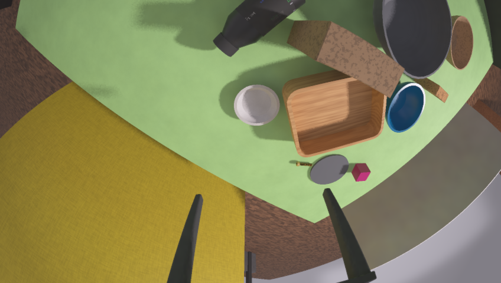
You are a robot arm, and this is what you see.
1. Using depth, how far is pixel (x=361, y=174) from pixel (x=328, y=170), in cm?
About 7.4 centimetres.
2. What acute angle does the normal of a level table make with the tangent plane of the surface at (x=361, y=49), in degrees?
About 90°.
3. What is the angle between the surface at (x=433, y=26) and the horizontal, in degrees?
About 60°.
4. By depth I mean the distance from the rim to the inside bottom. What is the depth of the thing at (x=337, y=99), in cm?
About 3.4 centimetres.
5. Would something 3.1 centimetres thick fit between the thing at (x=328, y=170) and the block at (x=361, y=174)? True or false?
False.
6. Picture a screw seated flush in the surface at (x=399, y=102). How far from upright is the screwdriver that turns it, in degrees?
About 0°.
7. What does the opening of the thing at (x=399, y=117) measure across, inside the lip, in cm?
About 8.6 centimetres.
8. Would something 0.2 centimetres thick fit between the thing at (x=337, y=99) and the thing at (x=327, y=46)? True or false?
True.
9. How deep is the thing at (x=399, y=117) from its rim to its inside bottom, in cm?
About 3.2 centimetres.
